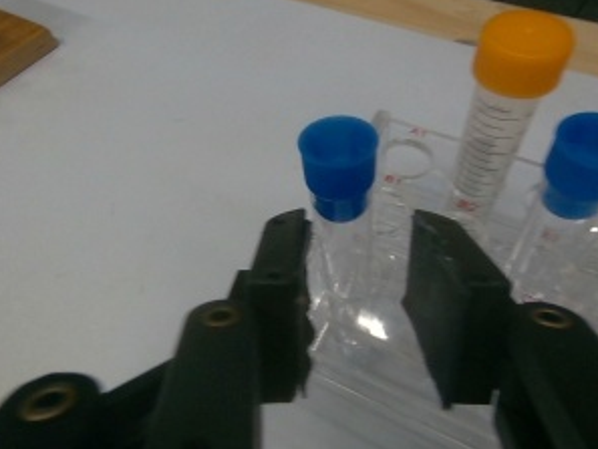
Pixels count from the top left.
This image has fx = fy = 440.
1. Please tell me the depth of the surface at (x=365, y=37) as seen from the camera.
I'd estimate 0.304 metres.
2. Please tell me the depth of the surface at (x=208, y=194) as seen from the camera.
I'd estimate 0.235 metres.
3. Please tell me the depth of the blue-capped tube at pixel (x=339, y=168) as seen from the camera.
I'd estimate 0.075 metres.
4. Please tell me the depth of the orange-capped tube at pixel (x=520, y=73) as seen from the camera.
I'd estimate 0.097 metres.
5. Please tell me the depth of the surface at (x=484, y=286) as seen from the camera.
I'd estimate 0.071 metres.
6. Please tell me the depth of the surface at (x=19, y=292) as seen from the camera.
I'd estimate 0.210 metres.
